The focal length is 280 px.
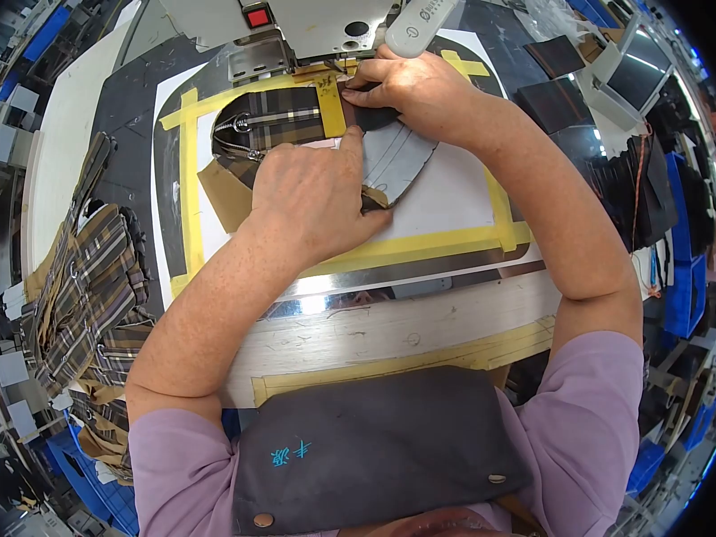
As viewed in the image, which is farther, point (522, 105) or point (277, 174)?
point (522, 105)

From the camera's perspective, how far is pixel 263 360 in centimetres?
28.1

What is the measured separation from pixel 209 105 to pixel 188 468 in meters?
0.37

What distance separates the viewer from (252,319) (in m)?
0.20

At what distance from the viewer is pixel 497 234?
0.27 m

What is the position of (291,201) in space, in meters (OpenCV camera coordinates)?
(-0.047, -0.048, 0.190)

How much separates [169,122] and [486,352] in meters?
0.47

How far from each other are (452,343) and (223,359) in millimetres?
240

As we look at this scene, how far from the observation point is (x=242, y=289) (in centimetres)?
18.7

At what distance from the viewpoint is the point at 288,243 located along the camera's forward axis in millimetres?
190

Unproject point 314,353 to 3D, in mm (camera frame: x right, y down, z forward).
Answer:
(-46, 92, 284)

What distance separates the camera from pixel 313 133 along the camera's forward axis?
0.25 metres

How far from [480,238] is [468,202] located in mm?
39

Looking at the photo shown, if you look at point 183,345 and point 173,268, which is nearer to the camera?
point 183,345

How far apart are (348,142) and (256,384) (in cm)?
27.0

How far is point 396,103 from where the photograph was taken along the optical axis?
201 mm

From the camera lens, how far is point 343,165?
0.19 m

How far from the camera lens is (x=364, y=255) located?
10.24 inches

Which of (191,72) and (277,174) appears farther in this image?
(191,72)

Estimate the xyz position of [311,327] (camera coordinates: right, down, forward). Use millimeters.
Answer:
(-48, 62, 283)

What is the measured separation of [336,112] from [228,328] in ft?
0.76
